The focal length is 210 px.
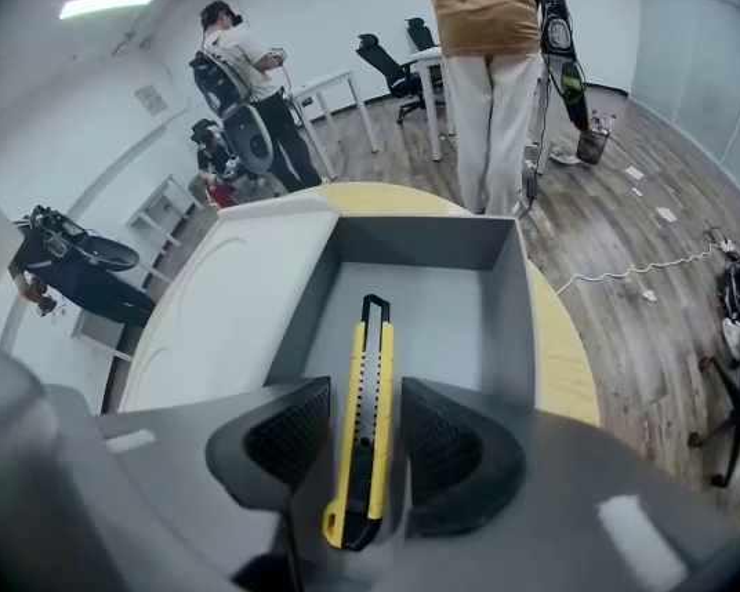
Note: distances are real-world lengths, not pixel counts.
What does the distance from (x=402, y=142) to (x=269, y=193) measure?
50.53 inches

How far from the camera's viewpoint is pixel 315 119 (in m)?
2.49

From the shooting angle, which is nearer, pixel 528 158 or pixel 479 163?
pixel 479 163

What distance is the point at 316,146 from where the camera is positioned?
1.25m

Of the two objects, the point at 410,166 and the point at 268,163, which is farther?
the point at 410,166

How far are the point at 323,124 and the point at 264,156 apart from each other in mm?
2022

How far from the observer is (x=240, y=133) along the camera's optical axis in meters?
0.91

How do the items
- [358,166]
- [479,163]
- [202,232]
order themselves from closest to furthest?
1. [479,163]
2. [358,166]
3. [202,232]

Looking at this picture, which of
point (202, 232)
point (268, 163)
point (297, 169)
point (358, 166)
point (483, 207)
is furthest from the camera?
point (202, 232)

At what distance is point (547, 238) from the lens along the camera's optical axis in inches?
30.91

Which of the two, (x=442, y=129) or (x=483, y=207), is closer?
(x=483, y=207)

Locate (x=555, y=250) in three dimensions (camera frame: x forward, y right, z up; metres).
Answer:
(0.750, 0.847, 0.190)

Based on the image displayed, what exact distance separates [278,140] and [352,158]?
0.71 m

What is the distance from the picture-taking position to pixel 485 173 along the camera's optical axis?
0.71 meters

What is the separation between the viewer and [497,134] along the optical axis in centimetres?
53.5

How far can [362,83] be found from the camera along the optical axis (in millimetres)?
2046

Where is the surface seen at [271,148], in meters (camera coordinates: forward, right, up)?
(1.008, -0.601, 0.883)

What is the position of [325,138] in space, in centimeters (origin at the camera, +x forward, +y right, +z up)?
(202.3, -53.0, 183.7)

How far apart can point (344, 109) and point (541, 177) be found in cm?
289.5

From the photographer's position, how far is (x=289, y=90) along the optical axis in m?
0.91

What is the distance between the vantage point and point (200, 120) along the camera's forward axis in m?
1.92

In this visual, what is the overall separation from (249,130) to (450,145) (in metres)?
1.40

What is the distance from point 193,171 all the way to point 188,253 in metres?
1.84
